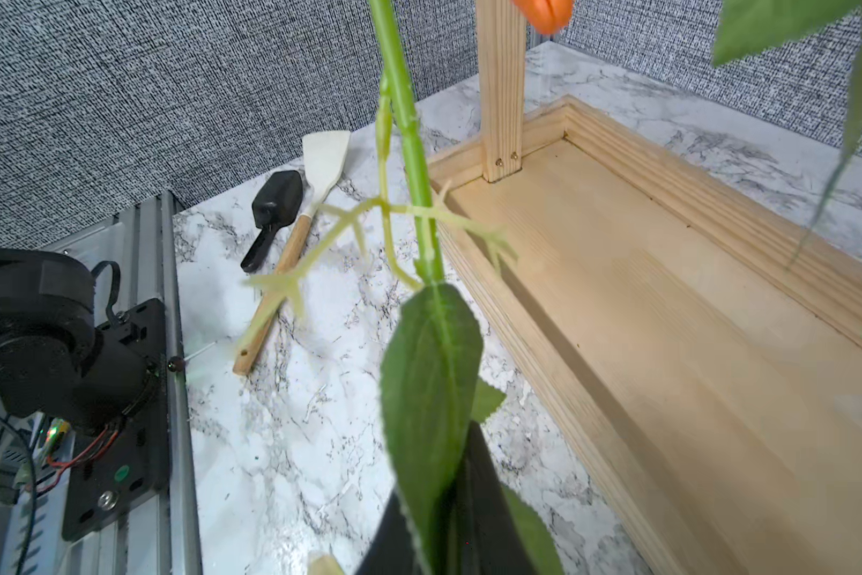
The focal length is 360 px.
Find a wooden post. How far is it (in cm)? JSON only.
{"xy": [501, 21], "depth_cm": 33.1}
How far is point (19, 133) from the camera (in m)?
0.444
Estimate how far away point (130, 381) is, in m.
0.314
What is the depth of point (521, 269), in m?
0.365
